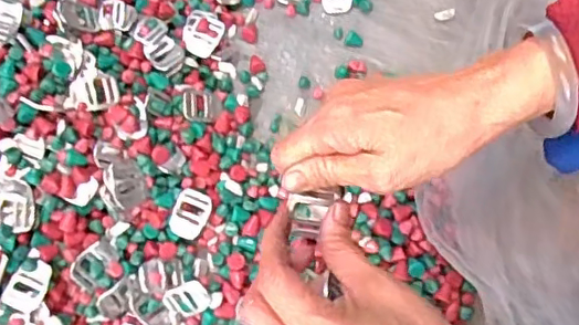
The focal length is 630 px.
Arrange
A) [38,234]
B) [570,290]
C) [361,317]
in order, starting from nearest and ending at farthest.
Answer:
1. [361,317]
2. [570,290]
3. [38,234]

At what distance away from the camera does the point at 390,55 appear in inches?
23.03

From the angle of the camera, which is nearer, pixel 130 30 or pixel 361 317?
pixel 361 317

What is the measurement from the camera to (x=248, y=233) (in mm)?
540

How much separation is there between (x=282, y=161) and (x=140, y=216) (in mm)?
238

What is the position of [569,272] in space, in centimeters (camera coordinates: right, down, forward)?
(16.0, 6.3, 36.2)

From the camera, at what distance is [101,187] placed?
20.30 inches

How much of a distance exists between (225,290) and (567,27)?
33.8cm

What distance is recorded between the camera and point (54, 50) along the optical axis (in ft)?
1.687

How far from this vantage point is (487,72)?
1.002 ft

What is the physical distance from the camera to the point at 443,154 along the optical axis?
30.3 centimetres

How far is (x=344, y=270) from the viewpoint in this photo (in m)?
0.314

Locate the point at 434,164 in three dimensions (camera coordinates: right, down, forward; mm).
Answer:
(70, 1, 304)

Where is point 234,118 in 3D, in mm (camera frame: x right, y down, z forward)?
(-50, -40, 571)

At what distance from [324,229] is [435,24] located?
325mm

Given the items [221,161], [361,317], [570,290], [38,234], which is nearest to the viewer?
[361,317]

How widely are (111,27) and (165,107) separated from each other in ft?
0.286

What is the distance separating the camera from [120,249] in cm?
52.4

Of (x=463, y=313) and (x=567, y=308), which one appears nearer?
(x=567, y=308)

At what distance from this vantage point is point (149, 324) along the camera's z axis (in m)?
0.524

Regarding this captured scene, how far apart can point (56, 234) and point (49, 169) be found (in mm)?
53

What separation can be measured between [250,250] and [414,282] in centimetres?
13.9
